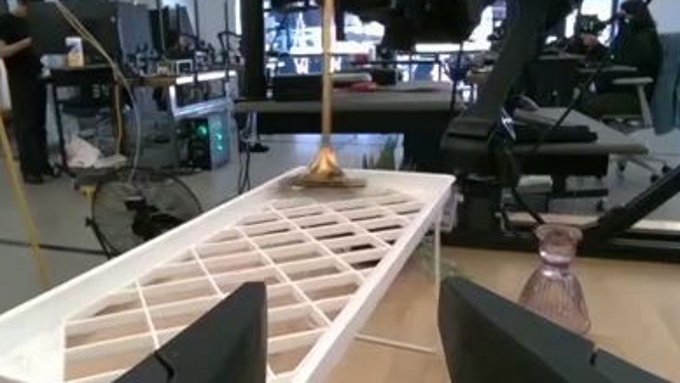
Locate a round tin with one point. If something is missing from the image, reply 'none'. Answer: none
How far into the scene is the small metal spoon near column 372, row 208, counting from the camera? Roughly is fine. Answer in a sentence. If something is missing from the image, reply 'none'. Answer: none
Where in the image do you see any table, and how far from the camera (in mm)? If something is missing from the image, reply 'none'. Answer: column 572, row 282, 536 mm
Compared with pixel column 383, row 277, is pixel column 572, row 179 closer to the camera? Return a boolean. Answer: false
